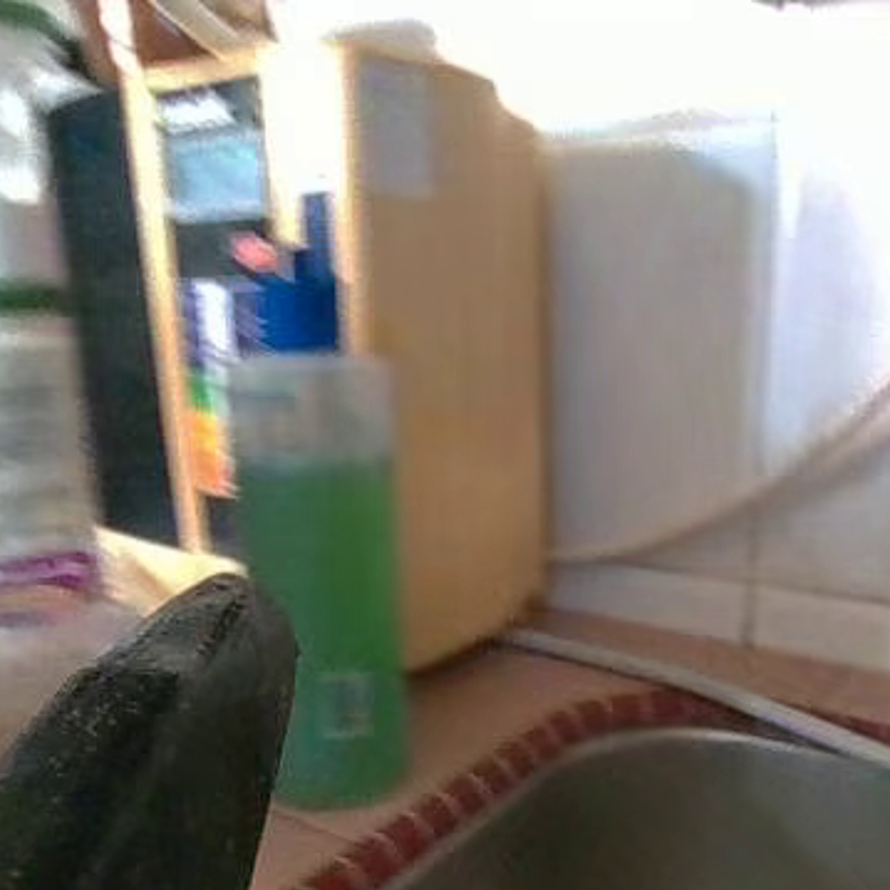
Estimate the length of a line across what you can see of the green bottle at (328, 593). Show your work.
True size ≈ 16.6 cm
Edge pixels: (304, 356), (350, 804)
Size in the image = √((350 − 304)² + (804 − 356)²) = 450 px
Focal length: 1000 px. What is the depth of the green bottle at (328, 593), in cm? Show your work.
Depth = focal length × true size ÷ size in the image = 1000 × 16.6 ÷ 450 = 36.9 cm
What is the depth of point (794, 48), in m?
0.459
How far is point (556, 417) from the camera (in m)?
0.565
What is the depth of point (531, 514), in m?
0.544
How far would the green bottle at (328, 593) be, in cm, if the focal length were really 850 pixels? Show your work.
Depth = focal length × true size ÷ size in the image = 850 × 16.6 ÷ 450 = 31.4 cm
